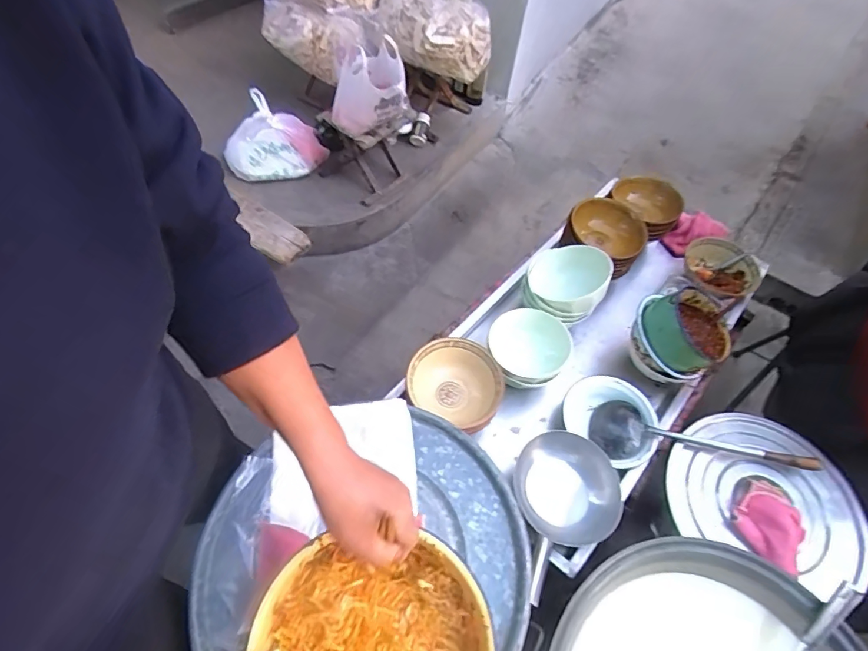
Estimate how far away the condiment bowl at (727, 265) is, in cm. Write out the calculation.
Endpoints: (684, 268), (760, 269)
Physical size ≈ 20.1 cm
Apparent size = √((760 - 684)² + (269 - 268)²) = 76 px
Focal length ≈ 460 px
Depth = focal length · physical size / apparent size = 460 · 20.1 / 76 = 121.7 cm
